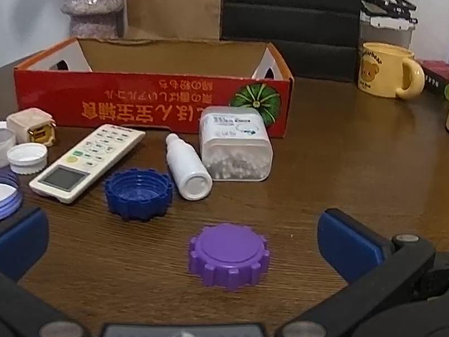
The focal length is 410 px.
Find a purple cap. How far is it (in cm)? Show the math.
Position in the image: (228, 256)
Endpoints: (188, 251), (269, 261)
Apparent size = √((269 − 188)² + (261 − 251)²) = 82 px
Physical size ≈ 5.4 cm
Depth = focal length × physical size ÷ apparent size = 410 × 5.4 ÷ 82 = 27.0 cm
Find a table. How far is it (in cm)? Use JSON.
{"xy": [378, 185], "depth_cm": 37.4}
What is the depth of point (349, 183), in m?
0.378
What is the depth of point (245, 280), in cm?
25.0
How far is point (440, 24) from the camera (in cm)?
76.6
